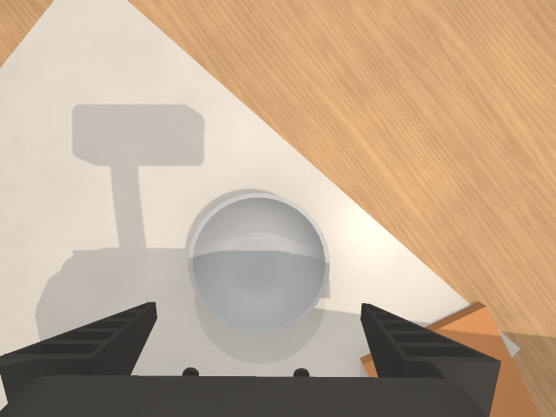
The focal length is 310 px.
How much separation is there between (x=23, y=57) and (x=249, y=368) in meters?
0.282

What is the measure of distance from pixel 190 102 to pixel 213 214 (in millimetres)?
85

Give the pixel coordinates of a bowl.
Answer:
(259, 263)

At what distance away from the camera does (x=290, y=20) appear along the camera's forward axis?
0.219m

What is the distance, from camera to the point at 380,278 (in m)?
0.226

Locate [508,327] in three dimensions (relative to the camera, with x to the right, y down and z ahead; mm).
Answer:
(168, 87, 226)

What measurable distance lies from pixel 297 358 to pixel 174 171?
0.165 meters

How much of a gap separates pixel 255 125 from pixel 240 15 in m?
0.078

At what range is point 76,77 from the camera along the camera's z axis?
22.4 cm

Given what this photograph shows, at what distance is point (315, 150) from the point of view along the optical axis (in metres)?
0.223

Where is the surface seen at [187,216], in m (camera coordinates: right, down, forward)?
(-0.067, 0.006, 0.227)

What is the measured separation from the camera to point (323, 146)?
0.729 ft

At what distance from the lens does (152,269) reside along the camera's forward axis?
0.229m

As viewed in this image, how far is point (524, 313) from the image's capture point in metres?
0.225

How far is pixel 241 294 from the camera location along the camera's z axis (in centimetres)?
22.2
